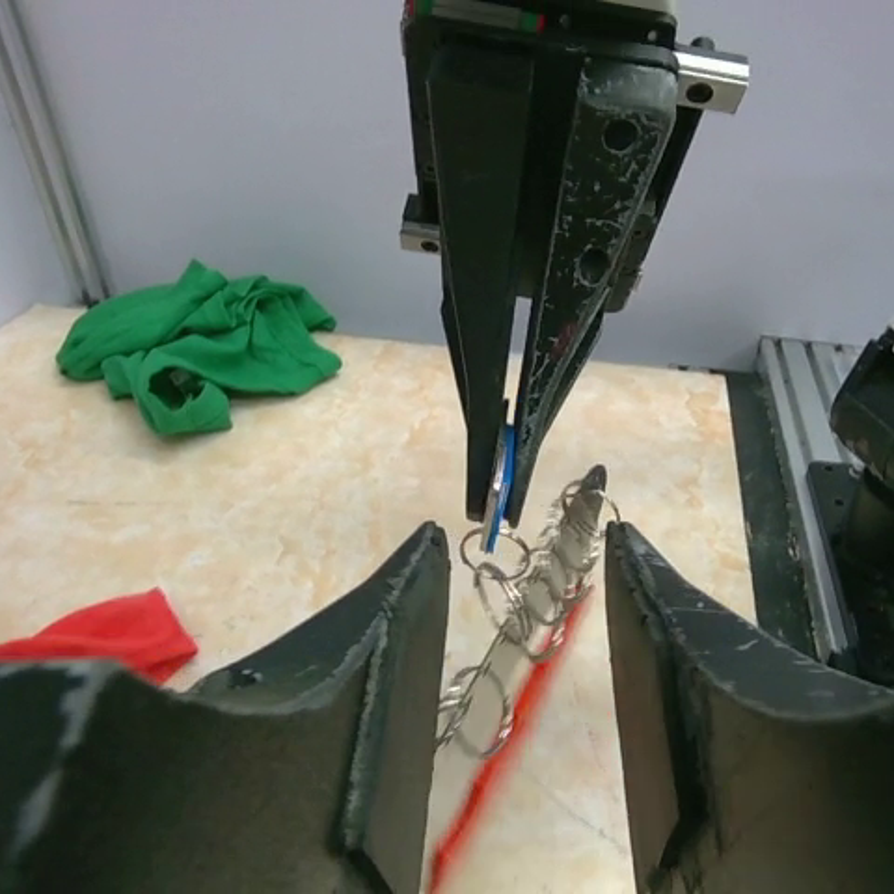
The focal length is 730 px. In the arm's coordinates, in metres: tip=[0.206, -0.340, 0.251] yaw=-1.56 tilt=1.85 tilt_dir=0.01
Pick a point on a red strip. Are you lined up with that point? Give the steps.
Red strip: at (500, 768)
Going straight down, the gripper lands: below the picture
Offset right in the picture: about -0.018 m
Offset up in the picture: about 0.094 m
Picture right, in the arm's axes = (cos(yaw), sin(yaw)) = (cos(-1.56), sin(-1.56)) = (0.011, -1.000)
Picture up, in the arm's axes = (-sin(yaw), cos(yaw)) = (1.000, 0.011)
Move = offset right * picture right + offset up * picture up = -0.018 * (0.011, -1.000) + 0.094 * (1.000, 0.011) = (0.094, 0.019) m
New position = tip + move = (0.206, -0.340) + (0.094, 0.019) = (0.300, -0.321) m
Length of the move = sqrt(0.094^2 + 0.019^2) = 0.096 m
Lined up (within 0.02 m)? 0.096 >= 0.02, so no
